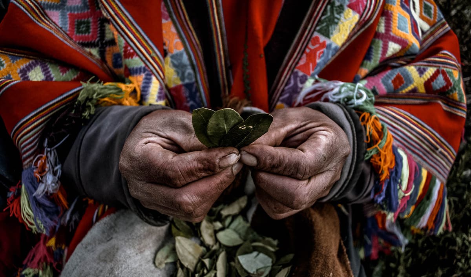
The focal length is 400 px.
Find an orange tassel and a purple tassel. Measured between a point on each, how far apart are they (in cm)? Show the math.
Orange tassel: at (375, 140), depth ≈ 38.4 cm
Purple tassel: at (40, 204), depth ≈ 38.9 cm
Difference across the image ≈ 33.0 cm
Depth difference = 38.9 − 38.4 = 0.5 cm
Total distance = √(difference across the image² + depth difference²) = √(33.0² + 0.5²) = 33.0 cm
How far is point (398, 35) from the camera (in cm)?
44.7
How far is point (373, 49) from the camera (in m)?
0.457
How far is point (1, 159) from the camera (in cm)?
41.3
